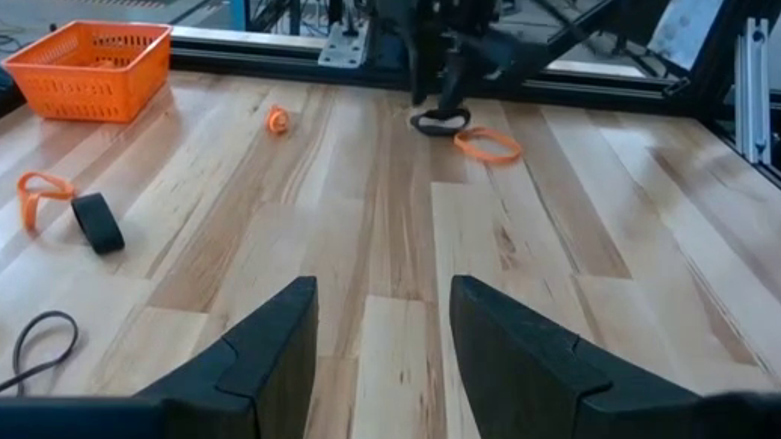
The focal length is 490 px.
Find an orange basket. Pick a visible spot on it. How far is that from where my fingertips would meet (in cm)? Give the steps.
Where the fingertips would meet: at (390, 300), depth ≈ 11.0 cm
Orange basket: at (89, 73), depth ≈ 42.7 cm
Ahead = object depth - fingertip depth = 42.7 - 11.0 = 31.7 cm
Right of the fingertips ≈ -23.5 cm
Down from the fingertips ≈ -14.4 cm
Distance = √(ahead² + right² + down²) = √(31.7² + (-23.5)² + (-14.4)²) = 42.0 cm
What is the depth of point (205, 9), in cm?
372.2
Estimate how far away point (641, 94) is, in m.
0.56
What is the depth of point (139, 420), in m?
0.04
